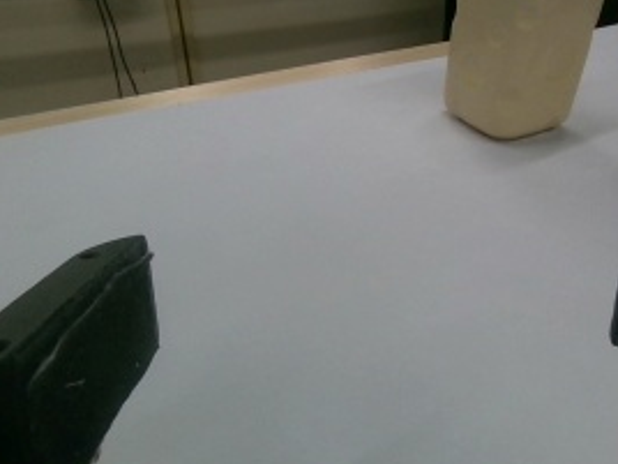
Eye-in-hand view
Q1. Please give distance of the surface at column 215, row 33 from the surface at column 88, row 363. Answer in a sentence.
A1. Measured point to point, the surface at column 215, row 33 and the surface at column 88, row 363 are 159 cm apart.

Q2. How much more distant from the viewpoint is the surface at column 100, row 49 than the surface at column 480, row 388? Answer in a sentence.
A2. Taking the surface at column 480, row 388 as the reference, the surface at column 100, row 49 is farther away by 117 cm.

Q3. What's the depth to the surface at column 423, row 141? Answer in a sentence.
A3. The camera's distance to the surface at column 423, row 141 comes out to 38 cm.

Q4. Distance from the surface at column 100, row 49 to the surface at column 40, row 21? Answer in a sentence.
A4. Going straight from the surface at column 40, row 21 to the surface at column 100, row 49 covers 15 cm.

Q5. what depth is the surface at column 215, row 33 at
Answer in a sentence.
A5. The camera sees the surface at column 215, row 33 at a depth of 152 cm.

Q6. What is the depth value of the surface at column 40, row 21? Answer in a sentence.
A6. The camera is separated from the surface at column 40, row 21 by 127 cm.

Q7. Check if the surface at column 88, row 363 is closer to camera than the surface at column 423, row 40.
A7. yes

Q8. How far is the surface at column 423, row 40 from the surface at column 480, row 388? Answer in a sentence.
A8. The distance separating the surface at column 423, row 40 and the surface at column 480, row 388 is roughly 192 cm.

